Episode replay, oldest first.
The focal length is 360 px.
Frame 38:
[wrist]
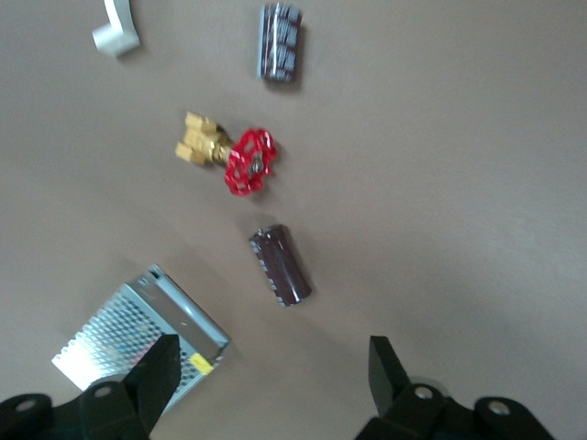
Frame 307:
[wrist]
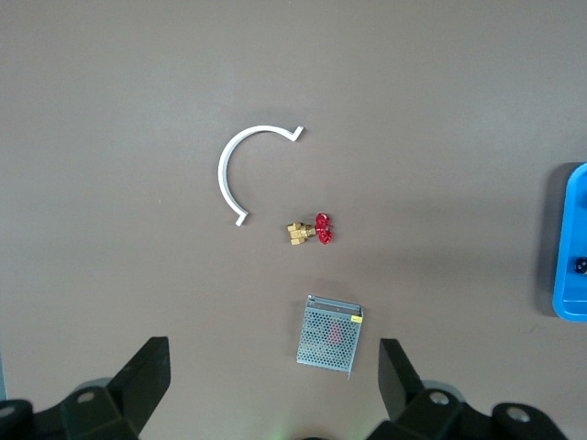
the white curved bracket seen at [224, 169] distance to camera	0.610 meters
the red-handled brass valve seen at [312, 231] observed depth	0.611 meters
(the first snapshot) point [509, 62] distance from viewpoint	0.251 meters
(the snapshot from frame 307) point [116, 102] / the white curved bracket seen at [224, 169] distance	0.229 meters
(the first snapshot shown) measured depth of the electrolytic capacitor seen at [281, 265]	0.281 meters
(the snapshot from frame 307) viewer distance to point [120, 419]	0.089 meters
